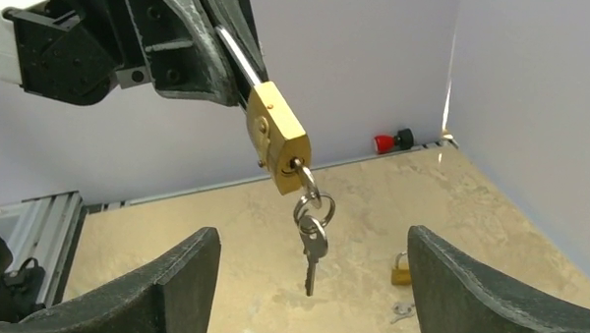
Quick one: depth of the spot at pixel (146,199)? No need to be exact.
~81 cm
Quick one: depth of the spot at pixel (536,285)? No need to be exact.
~54 cm
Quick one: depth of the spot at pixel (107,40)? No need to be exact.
~30 cm
